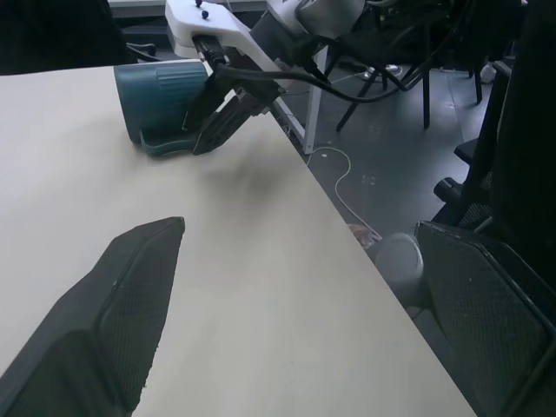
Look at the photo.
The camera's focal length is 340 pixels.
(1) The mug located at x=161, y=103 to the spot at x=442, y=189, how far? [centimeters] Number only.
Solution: 67.2
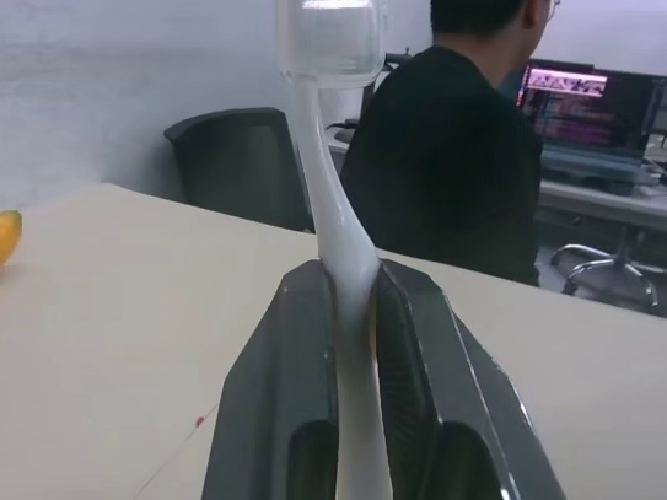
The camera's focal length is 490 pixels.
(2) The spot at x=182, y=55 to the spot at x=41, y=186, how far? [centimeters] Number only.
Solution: 34.1
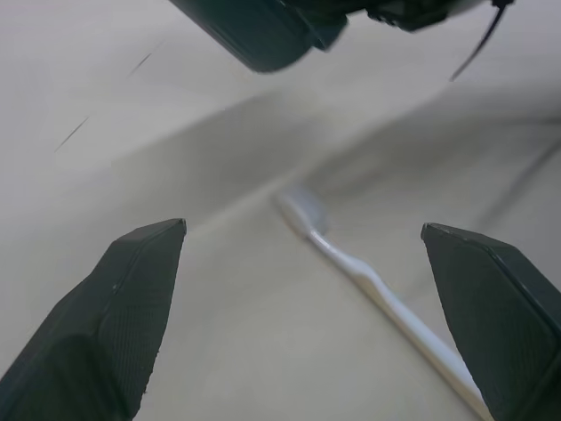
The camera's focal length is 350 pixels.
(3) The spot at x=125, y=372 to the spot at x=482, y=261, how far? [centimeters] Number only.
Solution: 7.5
